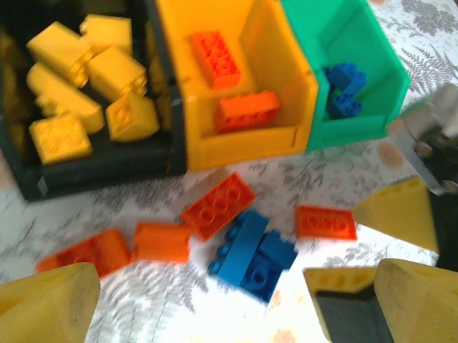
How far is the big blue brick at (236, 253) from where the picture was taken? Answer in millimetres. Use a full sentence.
Relative to the camera, the big blue brick at (236, 253) sits at a depth of 223 millimetres.
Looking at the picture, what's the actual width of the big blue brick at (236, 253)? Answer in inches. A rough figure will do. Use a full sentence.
A gripper closing on the big blue brick at (236, 253) needs an opening of about 1 inch.
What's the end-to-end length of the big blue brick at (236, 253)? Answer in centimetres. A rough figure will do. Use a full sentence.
The overall length of the big blue brick at (236, 253) works out to 6 centimetres.
